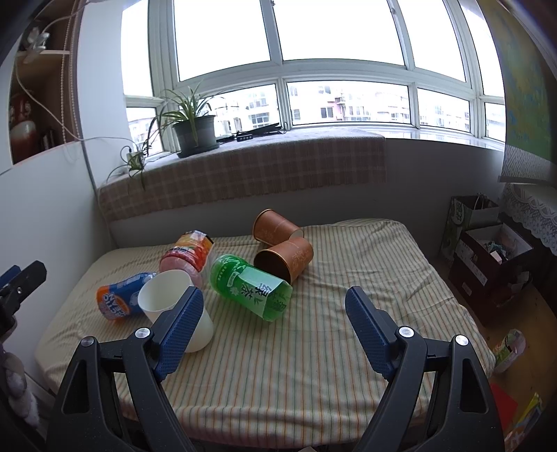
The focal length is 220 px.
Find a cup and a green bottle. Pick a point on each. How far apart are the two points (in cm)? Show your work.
Cup: at (161, 292), depth ≈ 25.4 cm
Green bottle: at (265, 294), depth ≈ 25.7 cm
Difference across the image ≈ 14.2 cm
Depth difference = 25.7 - 25.4 = 0.3 cm
Total distance = sqrt(difference across the image^2 + depth difference^2) = sqrt(14.2^2 + 0.3^2) = 14.2 cm
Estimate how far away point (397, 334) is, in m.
0.066
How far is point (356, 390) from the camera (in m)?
0.171
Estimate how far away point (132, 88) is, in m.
0.778
